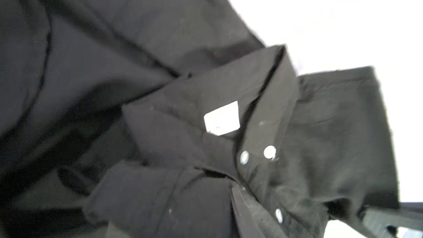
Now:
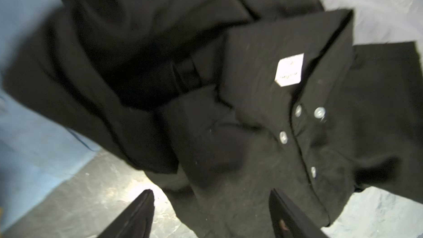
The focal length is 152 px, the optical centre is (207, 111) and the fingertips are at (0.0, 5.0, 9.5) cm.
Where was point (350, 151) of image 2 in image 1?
[305, 189]
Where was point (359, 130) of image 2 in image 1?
[310, 168]
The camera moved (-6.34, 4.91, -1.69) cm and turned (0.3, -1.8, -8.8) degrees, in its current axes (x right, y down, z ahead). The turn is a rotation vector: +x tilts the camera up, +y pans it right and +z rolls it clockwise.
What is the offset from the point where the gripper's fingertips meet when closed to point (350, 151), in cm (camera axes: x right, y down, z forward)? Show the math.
Match in image 1: (305, 189)
Lens distortion: small
Corrected for the turn = (305, 189) rotated by (-0.3, 1.8, 8.8) degrees = (299, 206)
Shift in y = 206 - 151 = 55 px
Pixels from centre = 206 - 111 = 95 px
Depth = (focal length · move down - pixels from centre · move ahead) / shift = (152 · 4.91 - 95 · (-1.69)) / 55 = (746.32 - (-160.55)) / 55 = 906.87 / 55 = 16.5 cm
Right of the camera ≈ 15.6 cm
Down from the camera ≈ 4.1 cm
Offset = (right, down, depth) - fingertips = (15.6, 4.1, 16.5) - (0.0, 5.0, 9.5) = (15.6, -0.9, 7.0) cm
Would closing now pinch that exact spot? no
